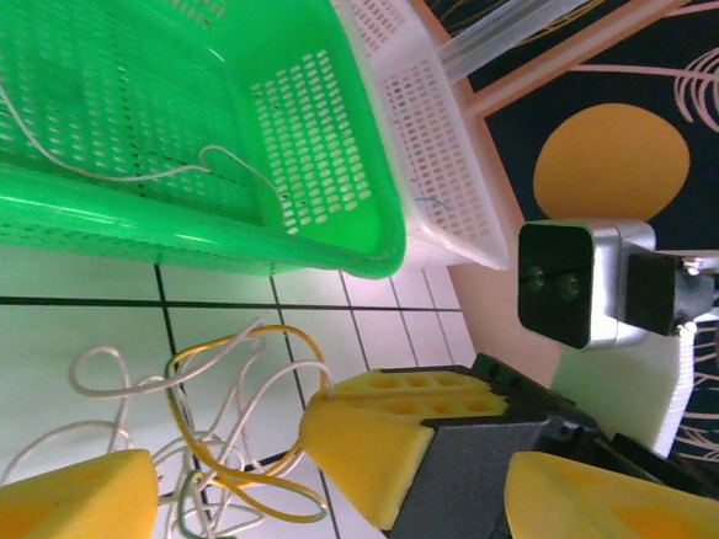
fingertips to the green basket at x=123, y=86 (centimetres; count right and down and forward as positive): [-12.6, -5.7, 25.7]
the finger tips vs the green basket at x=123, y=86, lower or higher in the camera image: lower
